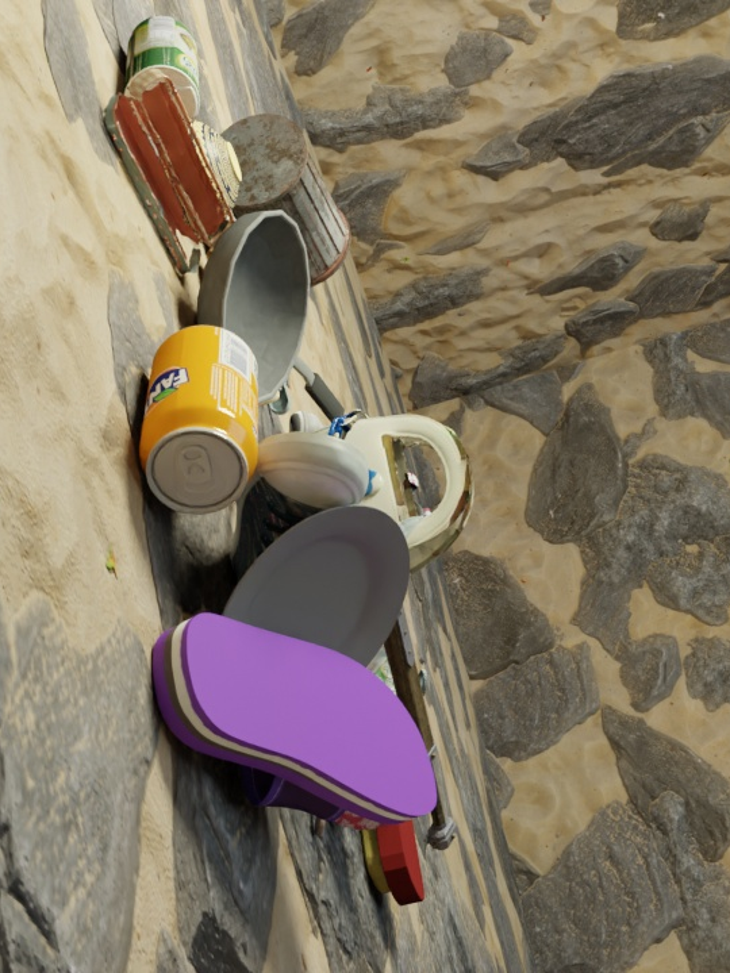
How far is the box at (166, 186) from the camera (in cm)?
107.6
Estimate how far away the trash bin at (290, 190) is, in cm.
150.3
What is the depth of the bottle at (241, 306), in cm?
125.6
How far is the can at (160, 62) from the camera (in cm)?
113.2
